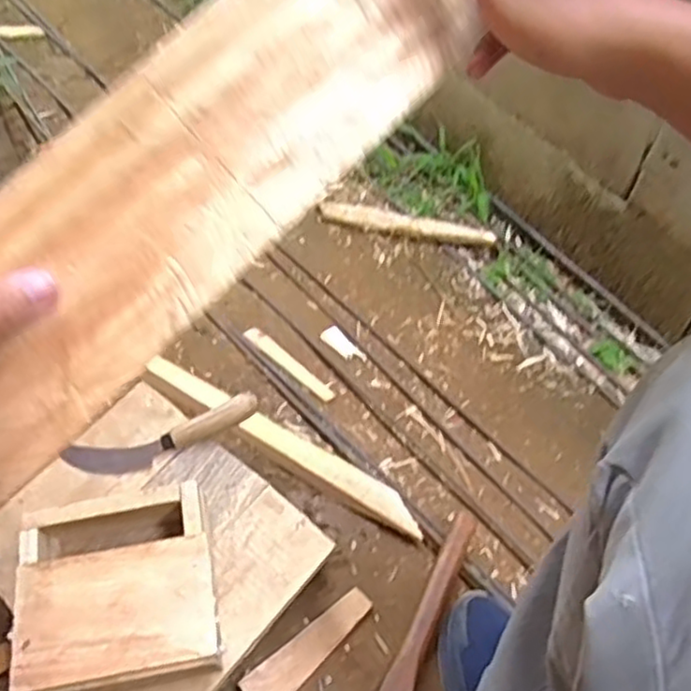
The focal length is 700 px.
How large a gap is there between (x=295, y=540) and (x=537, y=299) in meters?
0.59

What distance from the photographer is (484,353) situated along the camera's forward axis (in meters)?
1.00

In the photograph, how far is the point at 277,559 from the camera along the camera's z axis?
2.137 ft

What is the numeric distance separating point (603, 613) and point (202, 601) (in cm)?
33.9

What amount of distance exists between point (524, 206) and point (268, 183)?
84.3cm

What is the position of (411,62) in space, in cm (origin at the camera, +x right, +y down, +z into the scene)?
(3.3, -14.0, 34.7)

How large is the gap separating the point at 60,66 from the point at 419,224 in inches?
31.61

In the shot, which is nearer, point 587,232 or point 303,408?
point 303,408

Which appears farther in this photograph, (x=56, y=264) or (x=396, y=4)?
(x=396, y=4)

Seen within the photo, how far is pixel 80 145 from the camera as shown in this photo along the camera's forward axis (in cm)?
30.5

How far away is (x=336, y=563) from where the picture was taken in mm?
761

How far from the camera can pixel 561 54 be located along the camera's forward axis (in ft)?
1.03

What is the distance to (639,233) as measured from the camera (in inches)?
37.13

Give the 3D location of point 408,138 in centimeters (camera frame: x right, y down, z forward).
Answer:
(11.3, -37.0, 125.3)

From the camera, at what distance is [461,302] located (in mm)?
1066

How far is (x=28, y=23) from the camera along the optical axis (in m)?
1.49

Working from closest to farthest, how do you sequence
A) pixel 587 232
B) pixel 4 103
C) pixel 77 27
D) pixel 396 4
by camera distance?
pixel 396 4, pixel 587 232, pixel 4 103, pixel 77 27

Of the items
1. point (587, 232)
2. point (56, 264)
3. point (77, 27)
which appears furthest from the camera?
point (77, 27)

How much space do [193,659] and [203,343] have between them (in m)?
0.46

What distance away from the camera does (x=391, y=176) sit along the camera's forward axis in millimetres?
1242

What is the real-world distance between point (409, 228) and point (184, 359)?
1.464 feet

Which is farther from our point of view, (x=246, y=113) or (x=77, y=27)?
(x=77, y=27)

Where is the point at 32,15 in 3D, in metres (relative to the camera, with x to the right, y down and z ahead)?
(-0.685, -0.722, 1.535)
